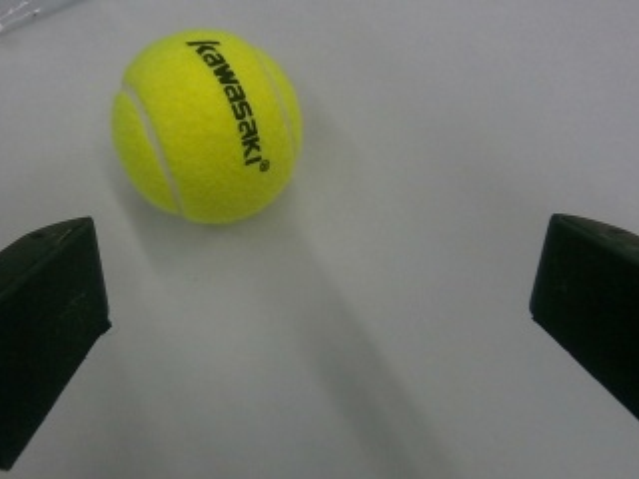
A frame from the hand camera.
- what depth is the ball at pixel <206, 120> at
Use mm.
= 125
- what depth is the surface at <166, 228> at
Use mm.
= 176
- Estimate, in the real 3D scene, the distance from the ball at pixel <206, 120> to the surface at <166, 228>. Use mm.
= 66
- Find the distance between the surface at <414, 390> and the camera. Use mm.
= 164
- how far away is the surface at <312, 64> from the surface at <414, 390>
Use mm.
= 155
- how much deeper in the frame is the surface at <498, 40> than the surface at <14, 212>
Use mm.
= 60
